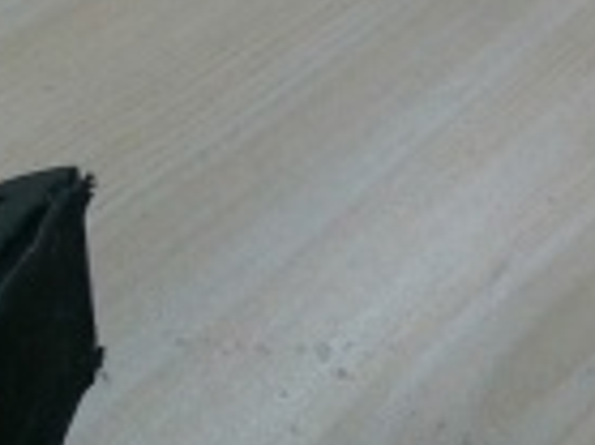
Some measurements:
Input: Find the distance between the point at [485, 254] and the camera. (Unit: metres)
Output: approximately 0.168 m
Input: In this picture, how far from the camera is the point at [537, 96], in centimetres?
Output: approximately 18.8 cm
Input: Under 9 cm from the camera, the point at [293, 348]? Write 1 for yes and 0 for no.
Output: 0
